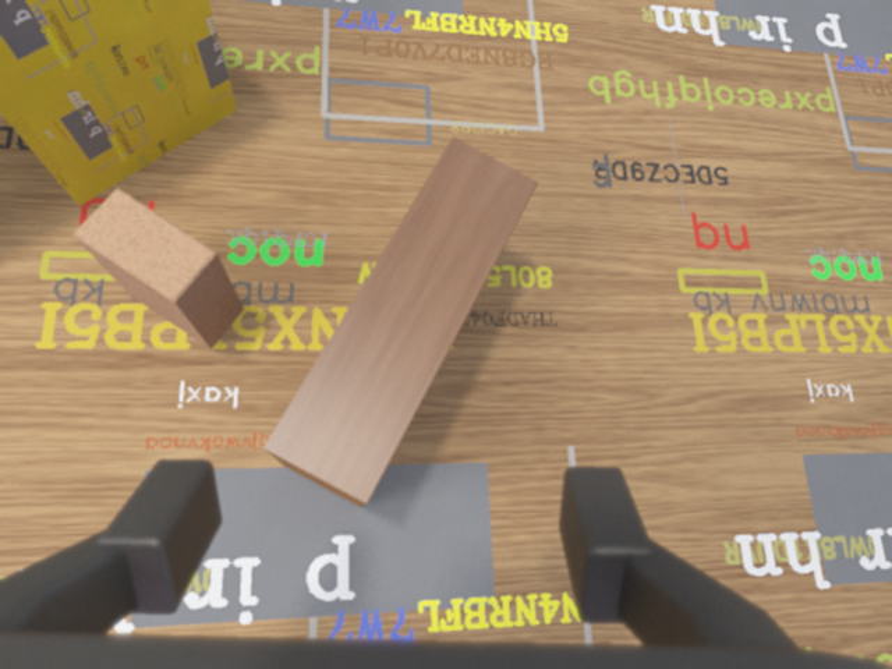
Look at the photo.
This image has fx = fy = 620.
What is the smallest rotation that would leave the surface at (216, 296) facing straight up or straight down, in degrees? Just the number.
90
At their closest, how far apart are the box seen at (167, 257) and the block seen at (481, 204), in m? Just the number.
0.049
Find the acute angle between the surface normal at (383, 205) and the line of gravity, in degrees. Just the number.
0
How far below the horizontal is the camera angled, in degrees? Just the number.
71
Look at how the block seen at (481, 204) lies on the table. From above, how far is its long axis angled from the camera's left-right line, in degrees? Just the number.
63
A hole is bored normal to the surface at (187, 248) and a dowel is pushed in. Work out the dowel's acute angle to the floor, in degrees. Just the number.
90
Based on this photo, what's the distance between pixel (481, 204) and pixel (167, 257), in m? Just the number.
0.110
